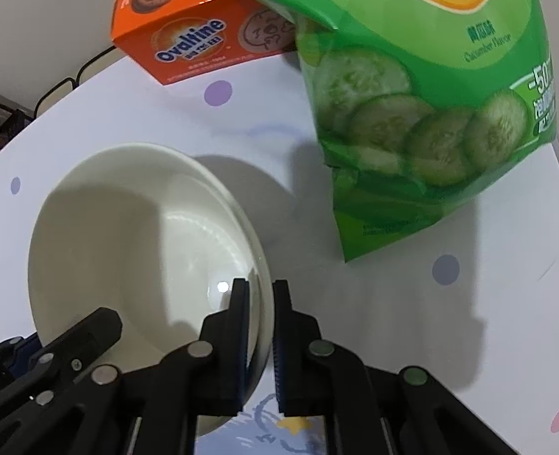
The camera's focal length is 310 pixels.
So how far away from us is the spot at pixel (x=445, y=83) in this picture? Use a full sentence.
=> Relative to the camera, the spot at pixel (x=445, y=83) sits at a depth of 2.7 inches.
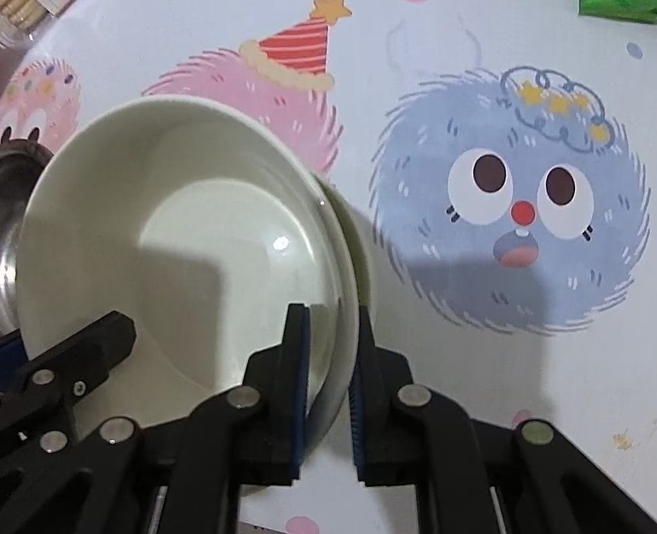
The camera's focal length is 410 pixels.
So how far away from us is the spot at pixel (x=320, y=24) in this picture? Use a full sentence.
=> Relative to the camera, the spot at pixel (x=320, y=24) sits at a depth of 9.5 inches.
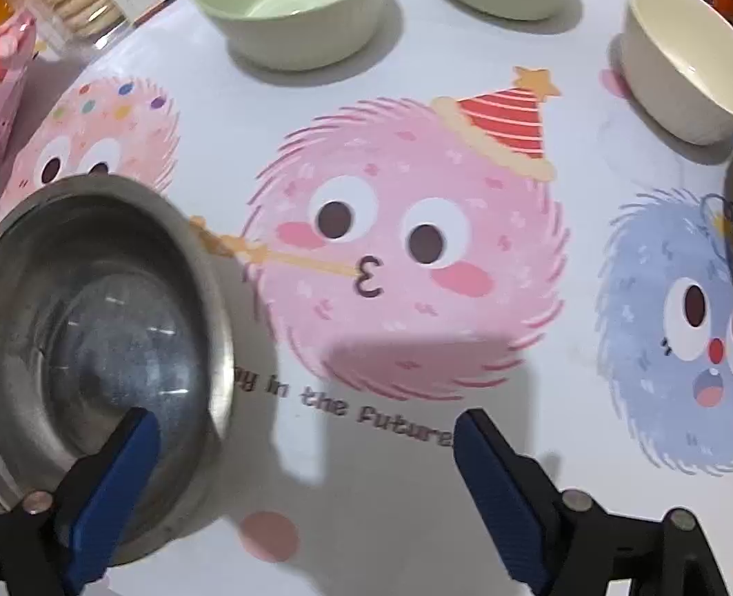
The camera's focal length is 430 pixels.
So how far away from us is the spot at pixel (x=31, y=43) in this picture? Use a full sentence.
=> Relative to the camera, the spot at pixel (x=31, y=43) sits at a depth of 7.3 inches.
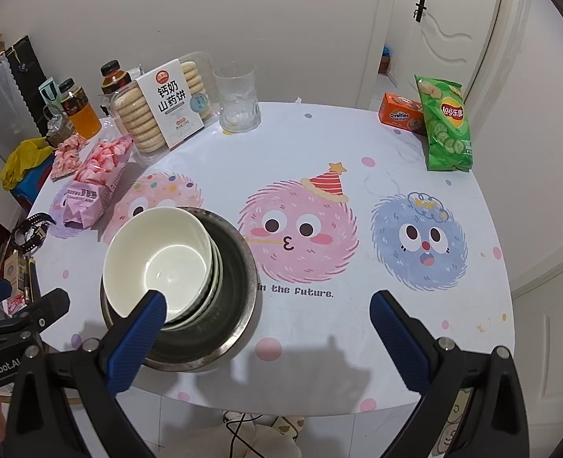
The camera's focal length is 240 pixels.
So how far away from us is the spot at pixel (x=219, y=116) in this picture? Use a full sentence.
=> Relative to the camera, the spot at pixel (x=219, y=116) sits at a depth of 17.1 inches.
